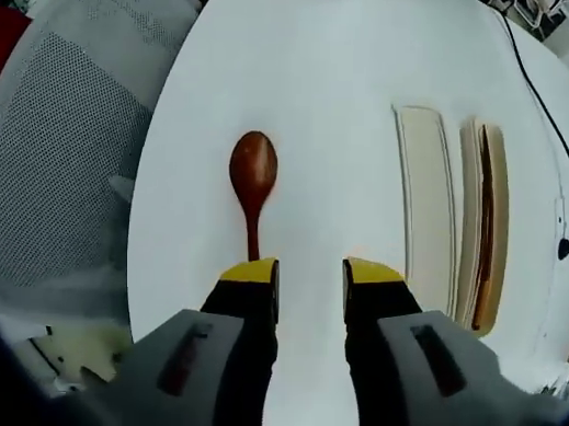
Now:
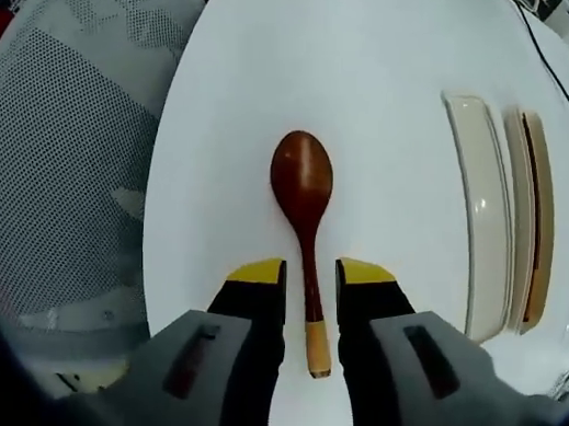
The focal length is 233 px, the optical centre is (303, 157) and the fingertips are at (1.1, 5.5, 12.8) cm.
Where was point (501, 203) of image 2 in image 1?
[446, 210]
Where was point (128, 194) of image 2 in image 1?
[120, 180]
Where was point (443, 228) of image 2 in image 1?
[378, 227]
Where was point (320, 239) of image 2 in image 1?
[262, 222]
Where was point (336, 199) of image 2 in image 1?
[278, 191]
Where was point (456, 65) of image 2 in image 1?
[415, 78]
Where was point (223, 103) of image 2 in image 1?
[202, 106]
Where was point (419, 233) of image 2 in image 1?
[353, 229]
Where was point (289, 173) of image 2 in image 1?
[244, 167]
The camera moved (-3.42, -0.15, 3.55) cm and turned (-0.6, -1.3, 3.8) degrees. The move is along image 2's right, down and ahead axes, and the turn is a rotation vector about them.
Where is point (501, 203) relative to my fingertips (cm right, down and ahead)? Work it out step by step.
Same point in image 1: (446, 210)
Lens distortion: too large to triangulate
Depth ≈ 15.1 cm
Right of the camera ≈ 18.0 cm
Down from the camera ≈ 4.1 cm
From the fingertips = (right, down, depth) - fingertips = (18.0, 4.1, 15.1) - (1.1, 5.5, 12.8) = (16.9, -1.4, 2.3) cm
Between the fingers? no
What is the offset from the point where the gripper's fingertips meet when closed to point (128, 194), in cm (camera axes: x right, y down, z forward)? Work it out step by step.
Same point in image 1: (120, 180)
Lens distortion: too large to triangulate
Depth ≈ 17.4 cm
Right of the camera ≈ -16.8 cm
Down from the camera ≈ 3.5 cm
From the fingertips = (right, down, depth) - fingertips = (-16.8, 3.5, 17.4) - (1.1, 5.5, 12.8) = (-17.9, -2.0, 4.6) cm
Between the fingers? no
